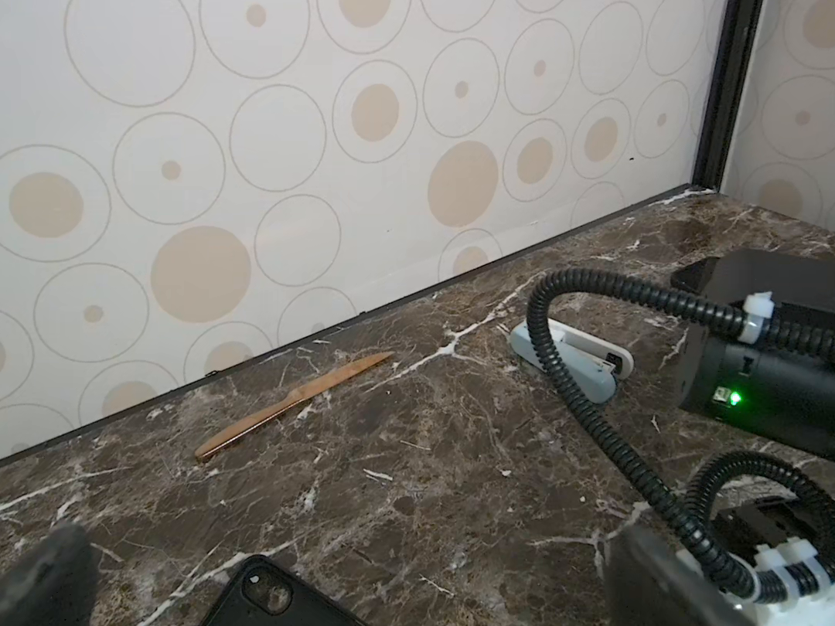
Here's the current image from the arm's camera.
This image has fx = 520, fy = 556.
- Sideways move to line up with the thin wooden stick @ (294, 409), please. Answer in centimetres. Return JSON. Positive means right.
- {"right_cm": -4.9}
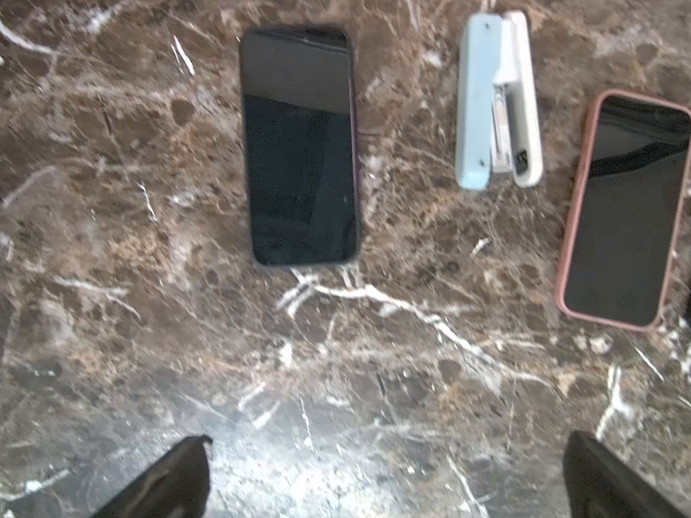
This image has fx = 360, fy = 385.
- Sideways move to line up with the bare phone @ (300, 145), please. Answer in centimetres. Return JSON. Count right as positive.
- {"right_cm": -5.3}
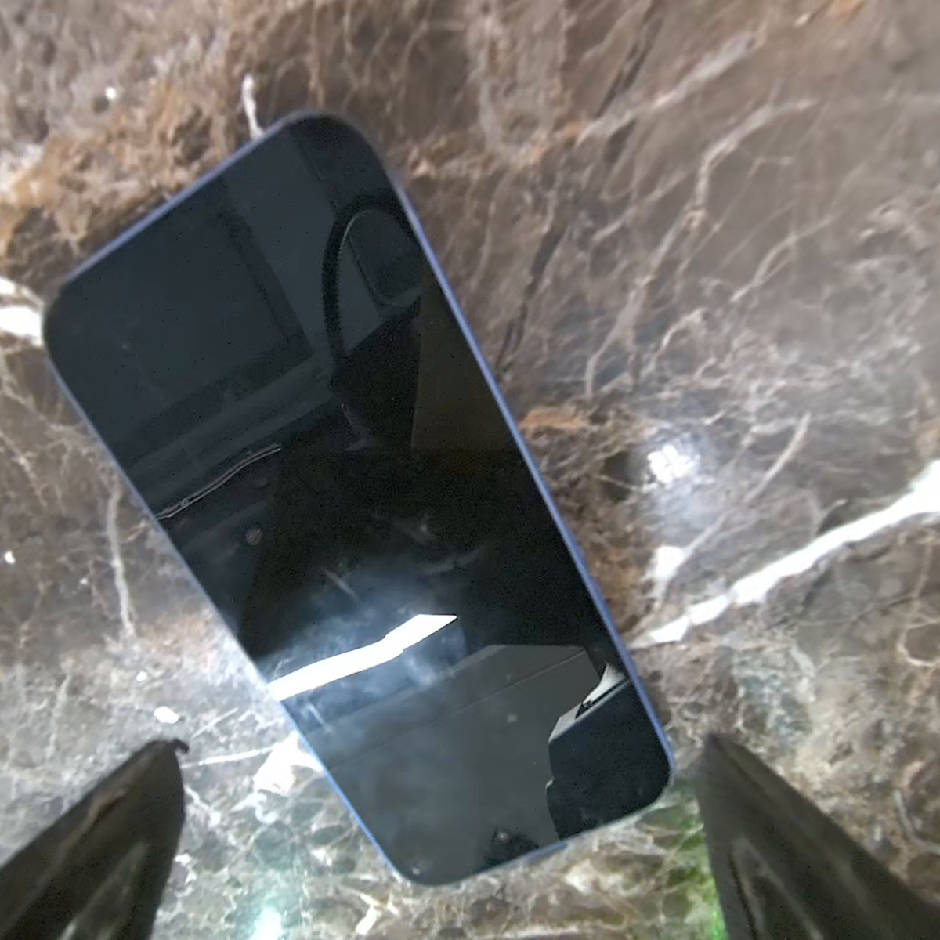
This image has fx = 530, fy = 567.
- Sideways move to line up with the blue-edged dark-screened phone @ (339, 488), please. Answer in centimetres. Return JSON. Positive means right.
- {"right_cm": -1.8}
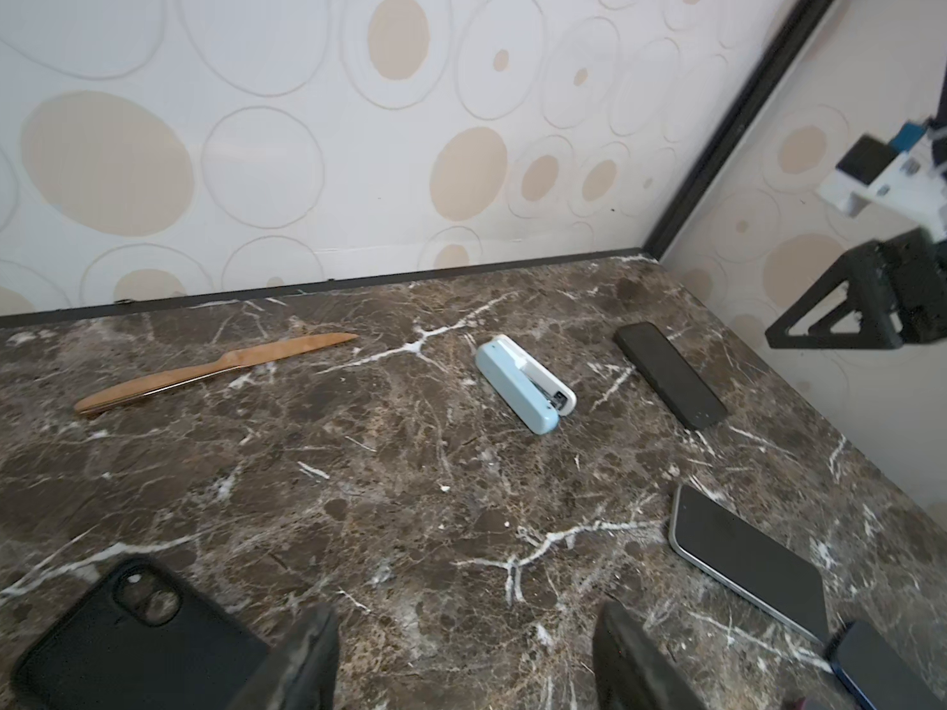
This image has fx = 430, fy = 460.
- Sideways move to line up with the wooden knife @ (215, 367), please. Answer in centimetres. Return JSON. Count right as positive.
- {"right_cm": -20.1}
